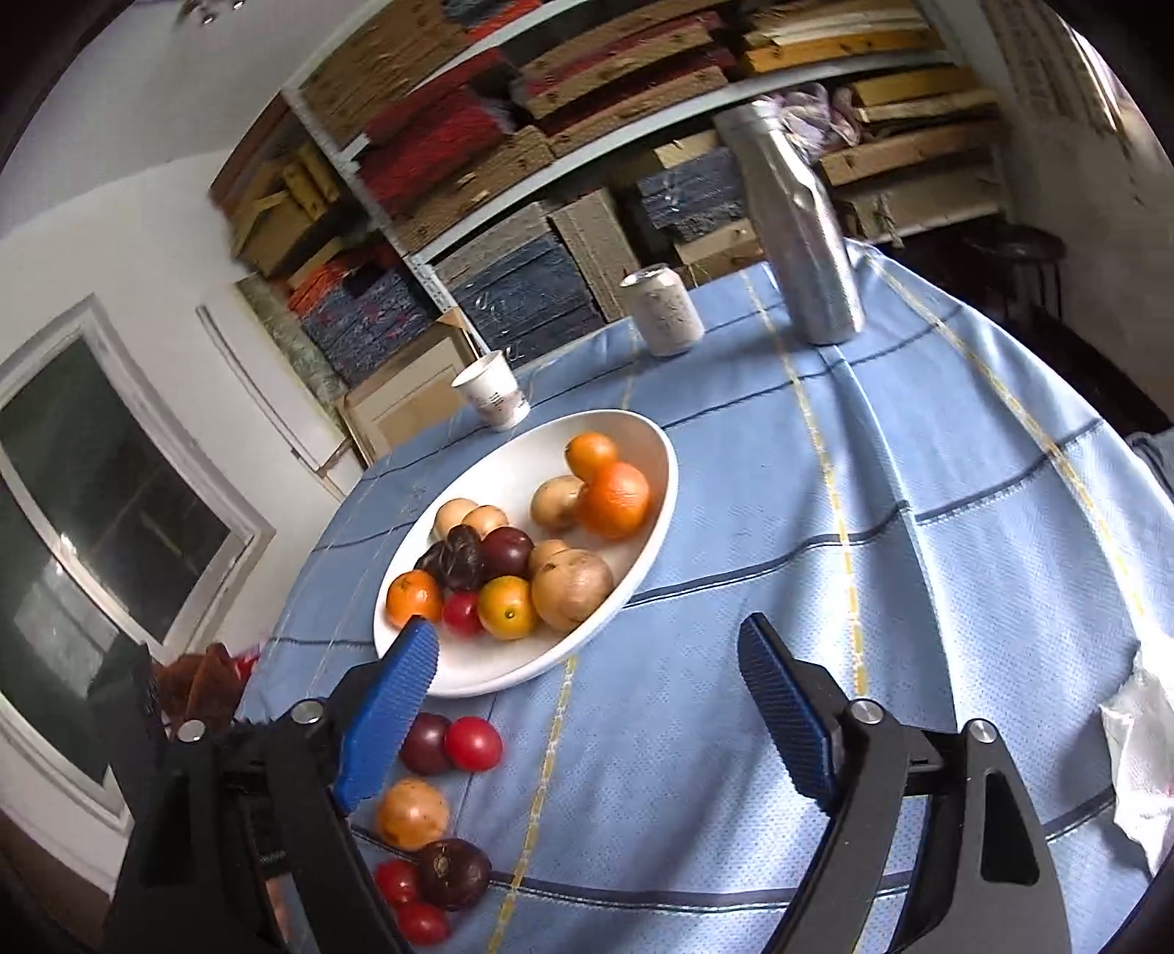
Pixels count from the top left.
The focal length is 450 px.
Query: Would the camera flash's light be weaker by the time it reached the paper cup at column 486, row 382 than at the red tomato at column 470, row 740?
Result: yes
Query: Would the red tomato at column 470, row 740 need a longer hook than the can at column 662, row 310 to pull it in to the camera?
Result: no
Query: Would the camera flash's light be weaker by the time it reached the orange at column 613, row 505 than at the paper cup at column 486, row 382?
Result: no
